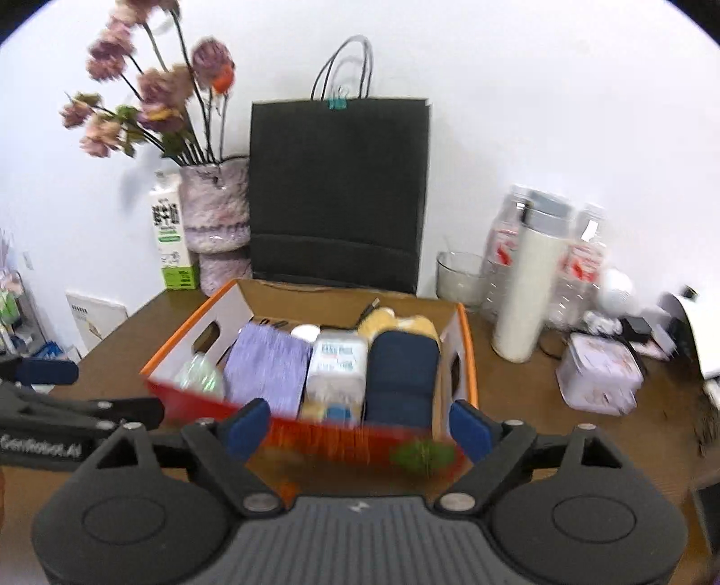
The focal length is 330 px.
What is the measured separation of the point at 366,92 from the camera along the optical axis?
418 mm

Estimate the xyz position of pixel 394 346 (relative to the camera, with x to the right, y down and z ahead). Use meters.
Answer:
(0.032, 0.024, 0.336)

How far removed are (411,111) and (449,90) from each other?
13.1cm

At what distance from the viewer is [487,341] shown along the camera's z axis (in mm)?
473

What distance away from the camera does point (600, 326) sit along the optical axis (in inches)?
18.22

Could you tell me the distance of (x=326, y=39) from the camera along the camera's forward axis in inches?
14.97

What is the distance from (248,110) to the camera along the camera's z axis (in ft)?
1.526

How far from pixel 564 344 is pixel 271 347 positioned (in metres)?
0.436

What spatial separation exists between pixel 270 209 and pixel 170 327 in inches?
9.73

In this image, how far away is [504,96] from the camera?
0.373 m

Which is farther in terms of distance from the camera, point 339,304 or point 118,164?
point 118,164

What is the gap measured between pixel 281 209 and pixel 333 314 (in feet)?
0.547

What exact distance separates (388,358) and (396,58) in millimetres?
433

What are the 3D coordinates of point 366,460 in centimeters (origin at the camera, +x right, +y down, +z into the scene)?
(0.4, 12.3, 28.2)

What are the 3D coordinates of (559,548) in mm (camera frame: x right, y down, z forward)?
(32, 37, 38)

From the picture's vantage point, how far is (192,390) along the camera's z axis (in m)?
0.291

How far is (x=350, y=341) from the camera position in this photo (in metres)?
0.386

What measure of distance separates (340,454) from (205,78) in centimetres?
45.5

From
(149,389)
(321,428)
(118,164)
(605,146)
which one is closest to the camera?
(321,428)

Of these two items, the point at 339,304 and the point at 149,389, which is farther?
the point at 339,304

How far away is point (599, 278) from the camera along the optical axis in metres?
0.439

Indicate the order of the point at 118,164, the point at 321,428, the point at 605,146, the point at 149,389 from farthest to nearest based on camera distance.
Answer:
1. the point at 118,164
2. the point at 605,146
3. the point at 149,389
4. the point at 321,428
